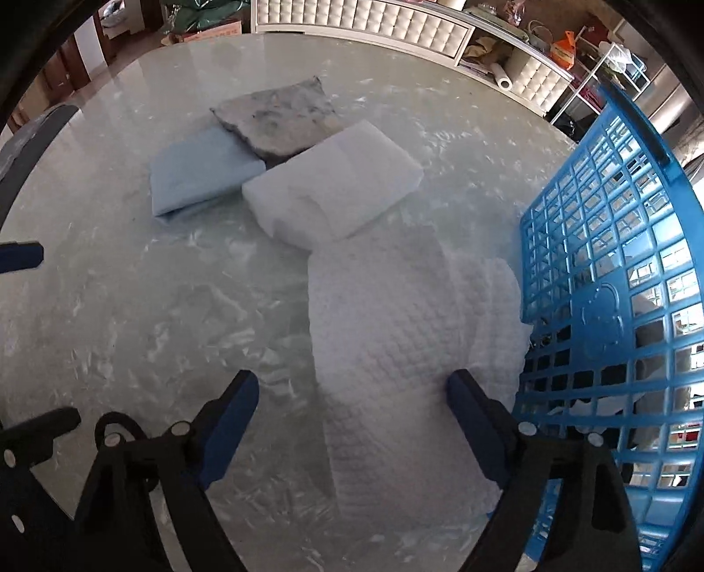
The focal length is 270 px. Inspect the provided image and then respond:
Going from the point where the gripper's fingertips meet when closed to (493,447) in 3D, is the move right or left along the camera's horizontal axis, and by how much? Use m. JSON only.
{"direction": "right", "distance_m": 0.044}

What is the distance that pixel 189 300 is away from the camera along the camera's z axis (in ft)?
0.42

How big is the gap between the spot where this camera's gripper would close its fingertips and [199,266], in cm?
10.5

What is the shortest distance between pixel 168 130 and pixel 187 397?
0.676ft

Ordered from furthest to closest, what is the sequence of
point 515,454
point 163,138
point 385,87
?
point 385,87, point 163,138, point 515,454

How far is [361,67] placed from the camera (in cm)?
20.0

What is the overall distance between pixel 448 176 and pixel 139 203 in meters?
0.23

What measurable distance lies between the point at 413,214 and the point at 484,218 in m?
0.06

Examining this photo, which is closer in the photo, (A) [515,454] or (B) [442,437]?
(A) [515,454]

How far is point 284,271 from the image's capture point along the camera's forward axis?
0.468 feet

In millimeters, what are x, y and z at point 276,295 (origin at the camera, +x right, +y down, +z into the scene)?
(-41, -2, 138)

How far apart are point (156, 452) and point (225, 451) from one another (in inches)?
0.99

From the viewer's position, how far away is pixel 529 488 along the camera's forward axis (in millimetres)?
46

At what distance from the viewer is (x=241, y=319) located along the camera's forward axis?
13.2 centimetres

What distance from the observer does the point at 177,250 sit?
135 mm

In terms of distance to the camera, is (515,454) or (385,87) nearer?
(515,454)

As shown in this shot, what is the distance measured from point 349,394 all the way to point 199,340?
0.08 m

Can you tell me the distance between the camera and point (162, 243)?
134mm

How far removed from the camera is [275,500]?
0.354 feet

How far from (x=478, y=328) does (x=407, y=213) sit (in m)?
0.09

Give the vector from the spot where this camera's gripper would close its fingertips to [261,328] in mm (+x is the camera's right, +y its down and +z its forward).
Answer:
(-49, -22, 3)

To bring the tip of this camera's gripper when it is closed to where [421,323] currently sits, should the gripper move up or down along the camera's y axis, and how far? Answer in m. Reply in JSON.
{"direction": "up", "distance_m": 0.026}

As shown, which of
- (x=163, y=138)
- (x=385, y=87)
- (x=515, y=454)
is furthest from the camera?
(x=385, y=87)

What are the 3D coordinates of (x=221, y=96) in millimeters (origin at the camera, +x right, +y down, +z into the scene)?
(-118, -180, 165)

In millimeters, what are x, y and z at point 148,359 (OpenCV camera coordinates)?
(-116, 33, 116)

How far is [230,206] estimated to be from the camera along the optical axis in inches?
5.80

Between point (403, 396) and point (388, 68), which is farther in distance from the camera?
point (388, 68)
